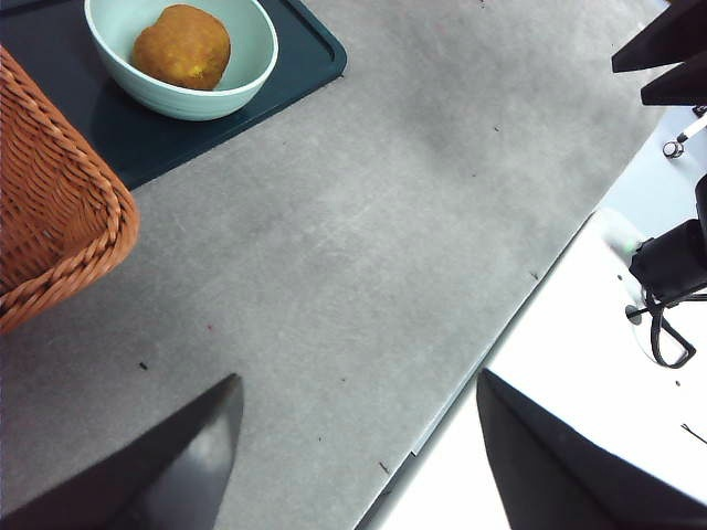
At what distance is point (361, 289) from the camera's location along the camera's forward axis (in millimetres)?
366

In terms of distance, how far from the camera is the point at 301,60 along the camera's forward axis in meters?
0.44

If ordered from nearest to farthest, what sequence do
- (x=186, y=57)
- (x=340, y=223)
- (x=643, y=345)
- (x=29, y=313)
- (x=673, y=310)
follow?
(x=29, y=313) → (x=186, y=57) → (x=340, y=223) → (x=643, y=345) → (x=673, y=310)

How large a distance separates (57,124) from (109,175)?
3.9cm

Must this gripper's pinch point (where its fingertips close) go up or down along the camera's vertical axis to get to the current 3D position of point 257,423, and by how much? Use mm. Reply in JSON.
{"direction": "down", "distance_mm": 65}

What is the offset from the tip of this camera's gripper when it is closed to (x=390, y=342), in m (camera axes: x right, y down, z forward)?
(0.019, 0.025, 0.233)

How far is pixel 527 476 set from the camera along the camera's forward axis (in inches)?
3.63

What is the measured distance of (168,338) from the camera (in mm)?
300

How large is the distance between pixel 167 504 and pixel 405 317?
0.29m

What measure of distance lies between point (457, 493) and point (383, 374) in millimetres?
88

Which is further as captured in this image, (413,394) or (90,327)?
(413,394)

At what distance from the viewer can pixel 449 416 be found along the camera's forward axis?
350 mm

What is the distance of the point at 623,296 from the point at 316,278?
0.973 feet

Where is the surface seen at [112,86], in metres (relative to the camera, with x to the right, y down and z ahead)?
(-0.175, -0.126, 0.354)

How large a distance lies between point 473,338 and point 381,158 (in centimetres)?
16.9

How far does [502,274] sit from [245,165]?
8.93 inches

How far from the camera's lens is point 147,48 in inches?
13.03

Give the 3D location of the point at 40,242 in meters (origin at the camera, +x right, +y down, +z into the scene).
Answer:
(-0.184, -0.013, 0.288)

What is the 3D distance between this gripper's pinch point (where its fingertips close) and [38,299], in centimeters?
18.0

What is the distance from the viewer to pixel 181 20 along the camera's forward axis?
33.8 centimetres

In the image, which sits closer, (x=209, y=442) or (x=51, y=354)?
(x=209, y=442)

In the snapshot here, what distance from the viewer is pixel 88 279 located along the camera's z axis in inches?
9.42

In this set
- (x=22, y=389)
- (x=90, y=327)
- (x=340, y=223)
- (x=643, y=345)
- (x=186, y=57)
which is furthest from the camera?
(x=643, y=345)

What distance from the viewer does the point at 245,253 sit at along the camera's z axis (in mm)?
342

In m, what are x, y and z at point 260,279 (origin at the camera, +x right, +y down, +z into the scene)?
(-0.069, 0.010, 0.338)

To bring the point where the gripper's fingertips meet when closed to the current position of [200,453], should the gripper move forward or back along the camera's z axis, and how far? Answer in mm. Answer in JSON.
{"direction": "back", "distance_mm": 28}

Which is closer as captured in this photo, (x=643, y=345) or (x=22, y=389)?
(x=22, y=389)
